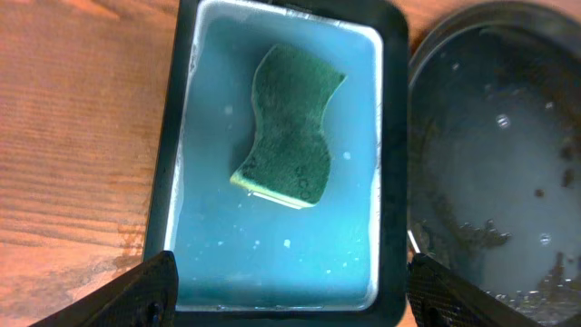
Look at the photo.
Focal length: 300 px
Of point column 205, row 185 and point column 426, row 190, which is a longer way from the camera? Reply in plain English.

Point column 426, row 190 is farther.

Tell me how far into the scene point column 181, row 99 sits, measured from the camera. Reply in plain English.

23.1 centimetres, roughly.

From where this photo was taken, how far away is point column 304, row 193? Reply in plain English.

Maybe 21.9 centimetres.

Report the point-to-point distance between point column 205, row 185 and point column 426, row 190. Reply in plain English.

~20.0 centimetres

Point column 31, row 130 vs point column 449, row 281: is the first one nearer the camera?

No.

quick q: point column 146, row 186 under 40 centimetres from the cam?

Yes.

